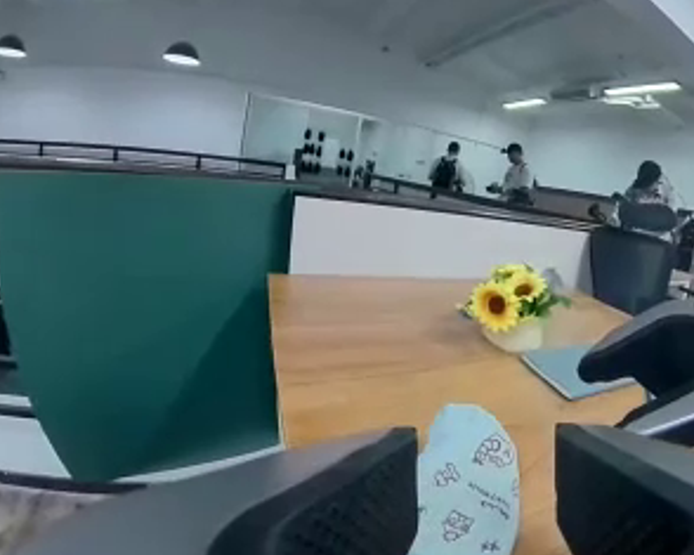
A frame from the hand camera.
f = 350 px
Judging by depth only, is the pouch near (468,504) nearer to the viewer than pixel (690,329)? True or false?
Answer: false
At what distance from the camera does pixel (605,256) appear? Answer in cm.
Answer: 115.4 cm
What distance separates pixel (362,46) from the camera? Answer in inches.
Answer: 202.0 in
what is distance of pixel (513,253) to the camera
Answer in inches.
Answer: 44.2 in
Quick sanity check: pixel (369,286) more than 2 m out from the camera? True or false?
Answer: false
